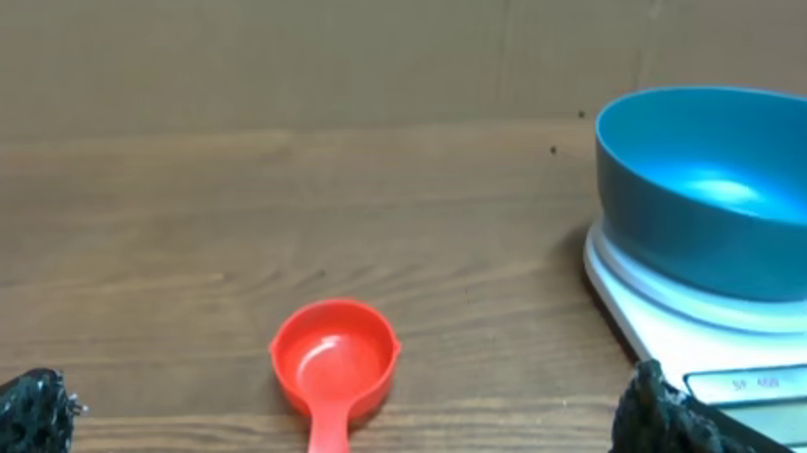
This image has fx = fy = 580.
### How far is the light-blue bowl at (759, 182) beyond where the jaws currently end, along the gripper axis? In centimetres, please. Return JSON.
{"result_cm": 27.8}

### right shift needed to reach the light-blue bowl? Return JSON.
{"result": true}

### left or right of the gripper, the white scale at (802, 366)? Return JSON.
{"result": "right"}

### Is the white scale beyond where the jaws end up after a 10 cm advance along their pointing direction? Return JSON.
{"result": true}

